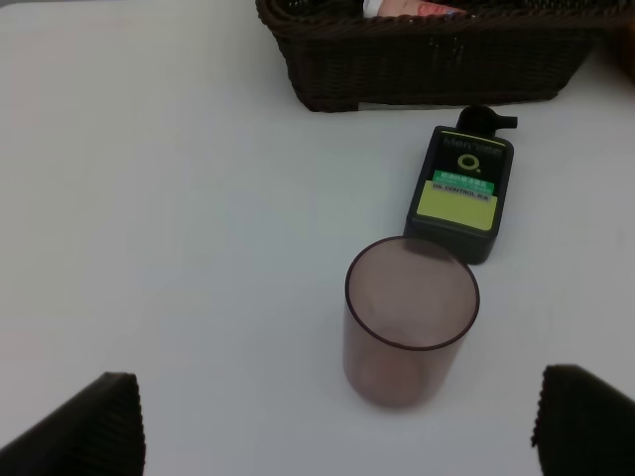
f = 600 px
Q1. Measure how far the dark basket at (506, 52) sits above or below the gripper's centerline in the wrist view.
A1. up by 2.6 cm

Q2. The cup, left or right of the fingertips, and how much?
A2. right by 5.3 cm

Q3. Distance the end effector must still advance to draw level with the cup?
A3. 21.9 cm

